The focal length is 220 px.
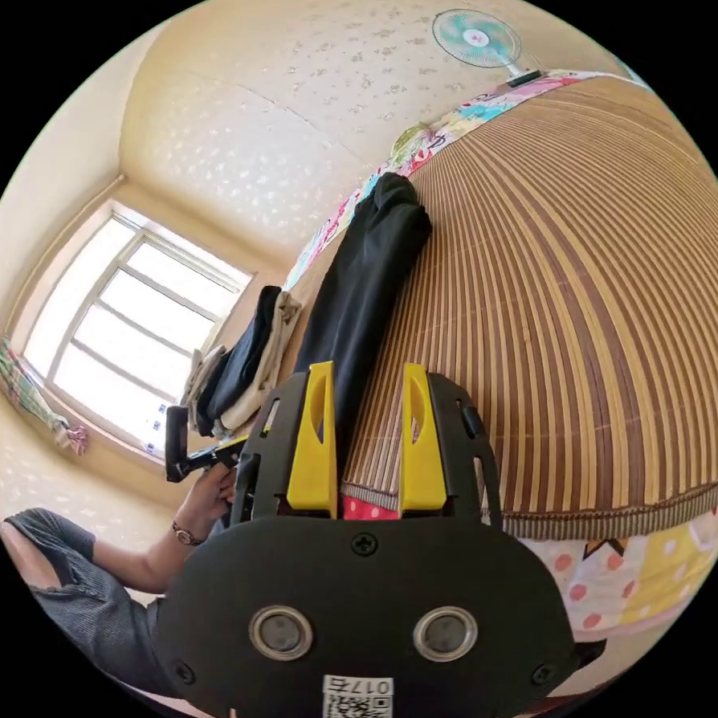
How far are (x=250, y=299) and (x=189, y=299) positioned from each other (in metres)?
0.80

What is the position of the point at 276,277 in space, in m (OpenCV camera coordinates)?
(-0.989, -0.989, 2.517)

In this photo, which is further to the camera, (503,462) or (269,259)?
(269,259)

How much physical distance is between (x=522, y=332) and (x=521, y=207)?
167 millimetres

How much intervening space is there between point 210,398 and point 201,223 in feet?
8.46

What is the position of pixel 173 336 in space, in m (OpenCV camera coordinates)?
(-2.068, -0.292, 2.004)

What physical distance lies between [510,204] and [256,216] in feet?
8.43

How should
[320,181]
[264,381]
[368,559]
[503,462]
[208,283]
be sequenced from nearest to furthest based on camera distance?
1. [368,559]
2. [503,462]
3. [264,381]
4. [320,181]
5. [208,283]

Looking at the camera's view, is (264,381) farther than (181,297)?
No

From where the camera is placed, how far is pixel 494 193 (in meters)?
0.22

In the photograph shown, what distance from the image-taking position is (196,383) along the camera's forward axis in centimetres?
80.4

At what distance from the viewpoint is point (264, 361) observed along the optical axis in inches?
21.72

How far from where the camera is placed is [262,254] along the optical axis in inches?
96.42

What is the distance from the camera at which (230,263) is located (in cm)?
228.6

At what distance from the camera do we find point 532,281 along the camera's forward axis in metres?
0.14

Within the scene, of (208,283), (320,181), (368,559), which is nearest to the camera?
(368,559)

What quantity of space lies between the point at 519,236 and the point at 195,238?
10.149 feet

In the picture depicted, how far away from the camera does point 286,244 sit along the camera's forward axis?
2.28 m

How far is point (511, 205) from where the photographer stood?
0.624ft

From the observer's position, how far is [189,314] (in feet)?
7.07

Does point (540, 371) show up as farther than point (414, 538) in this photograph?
Yes

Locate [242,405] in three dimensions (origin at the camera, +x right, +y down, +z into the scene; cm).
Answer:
(-34.4, 13.3, 60.0)

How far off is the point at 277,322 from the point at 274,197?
1957mm
